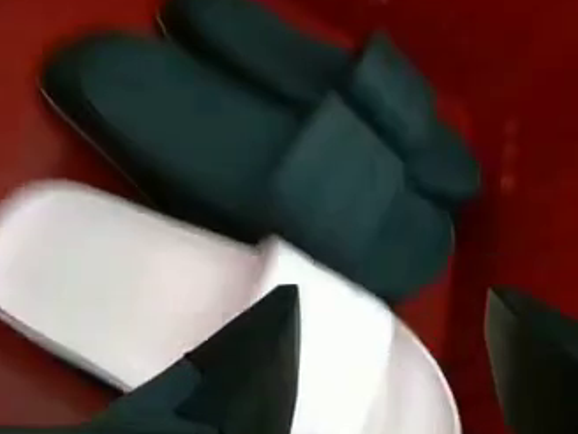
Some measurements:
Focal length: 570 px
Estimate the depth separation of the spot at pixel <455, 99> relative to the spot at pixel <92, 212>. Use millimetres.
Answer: Approx. 211mm
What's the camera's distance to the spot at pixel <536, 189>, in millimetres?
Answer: Approx. 391mm
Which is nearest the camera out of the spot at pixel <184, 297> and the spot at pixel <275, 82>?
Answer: The spot at pixel <184, 297>
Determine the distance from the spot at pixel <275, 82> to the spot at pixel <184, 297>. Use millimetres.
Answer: Approx. 146mm
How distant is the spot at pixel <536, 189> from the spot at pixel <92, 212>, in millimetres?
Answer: Approx. 291mm
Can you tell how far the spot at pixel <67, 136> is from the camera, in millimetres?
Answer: Approx. 370mm
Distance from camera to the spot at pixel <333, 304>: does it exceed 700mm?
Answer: No
